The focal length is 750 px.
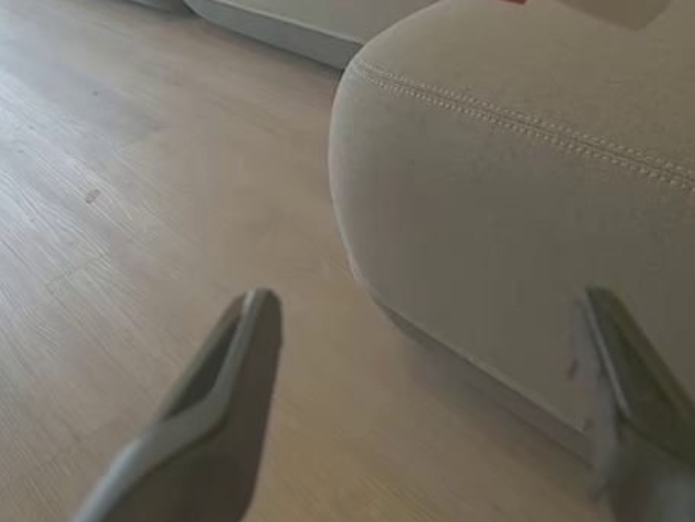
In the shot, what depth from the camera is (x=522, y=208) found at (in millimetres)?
503

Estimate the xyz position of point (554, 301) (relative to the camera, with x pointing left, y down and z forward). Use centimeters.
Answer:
(-14.2, 2.8, 51.1)

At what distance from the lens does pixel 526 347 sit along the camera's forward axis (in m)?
0.563

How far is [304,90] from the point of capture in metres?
1.392

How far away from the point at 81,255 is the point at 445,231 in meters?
0.658

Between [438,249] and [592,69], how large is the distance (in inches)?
7.44

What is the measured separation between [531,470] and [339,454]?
180 millimetres

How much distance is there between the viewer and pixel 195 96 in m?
1.441

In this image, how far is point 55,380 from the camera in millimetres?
881

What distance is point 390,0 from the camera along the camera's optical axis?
1.144 meters

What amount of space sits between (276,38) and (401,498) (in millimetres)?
1042

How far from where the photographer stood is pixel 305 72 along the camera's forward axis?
1461mm

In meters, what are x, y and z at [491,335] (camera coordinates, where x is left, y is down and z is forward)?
(-0.114, 0.059, 0.595)

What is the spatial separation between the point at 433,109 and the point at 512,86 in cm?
6.7

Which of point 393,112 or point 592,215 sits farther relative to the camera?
point 393,112

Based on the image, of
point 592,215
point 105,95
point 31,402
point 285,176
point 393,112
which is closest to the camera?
point 592,215

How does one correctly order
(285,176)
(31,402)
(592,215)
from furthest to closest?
(285,176) > (31,402) > (592,215)

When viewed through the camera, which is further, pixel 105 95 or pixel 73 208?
pixel 105 95

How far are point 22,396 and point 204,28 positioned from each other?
1.113 m

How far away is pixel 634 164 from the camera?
43.0 centimetres

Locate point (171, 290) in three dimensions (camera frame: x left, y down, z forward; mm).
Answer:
(217, 36, 978)

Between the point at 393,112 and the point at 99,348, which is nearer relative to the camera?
the point at 393,112

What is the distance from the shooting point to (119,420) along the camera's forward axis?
81.2cm
